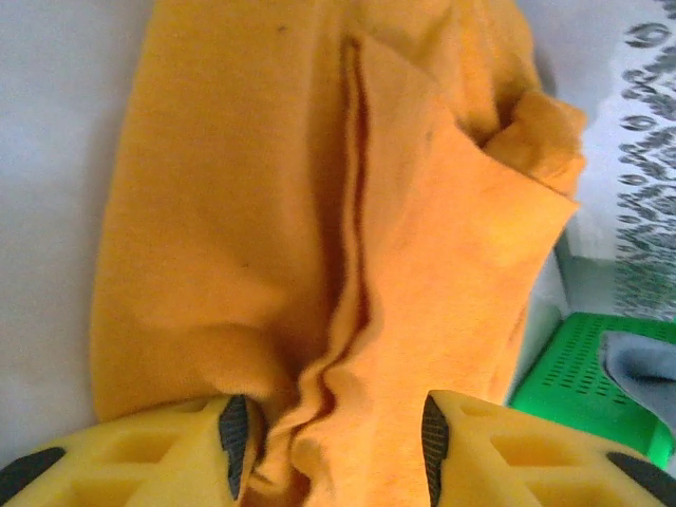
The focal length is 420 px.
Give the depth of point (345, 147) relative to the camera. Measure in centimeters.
About 9.4 cm.
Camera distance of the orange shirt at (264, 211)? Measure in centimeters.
About 8.2 cm.
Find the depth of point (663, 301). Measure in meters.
About 0.415 m.
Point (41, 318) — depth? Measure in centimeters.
About 6.3 cm.
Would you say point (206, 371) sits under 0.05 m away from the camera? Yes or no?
No.
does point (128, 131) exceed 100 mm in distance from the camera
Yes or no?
No.
